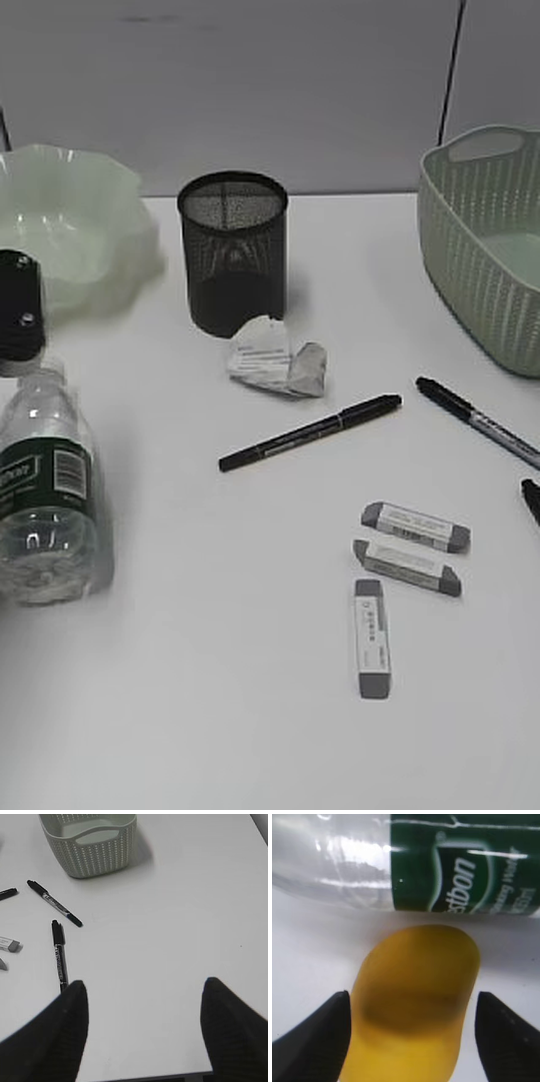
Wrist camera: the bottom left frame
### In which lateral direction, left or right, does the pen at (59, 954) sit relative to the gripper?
left

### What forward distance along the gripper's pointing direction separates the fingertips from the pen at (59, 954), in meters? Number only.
0.269

